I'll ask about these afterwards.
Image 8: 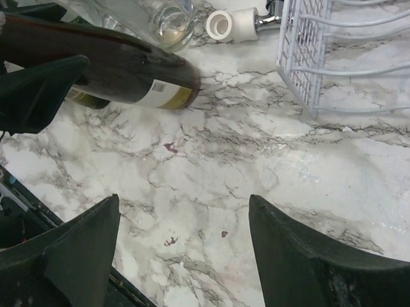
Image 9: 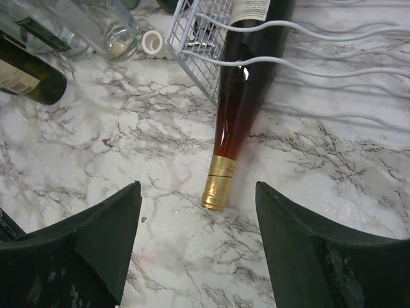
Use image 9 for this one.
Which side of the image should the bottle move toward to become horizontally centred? right
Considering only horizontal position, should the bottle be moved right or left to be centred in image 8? right
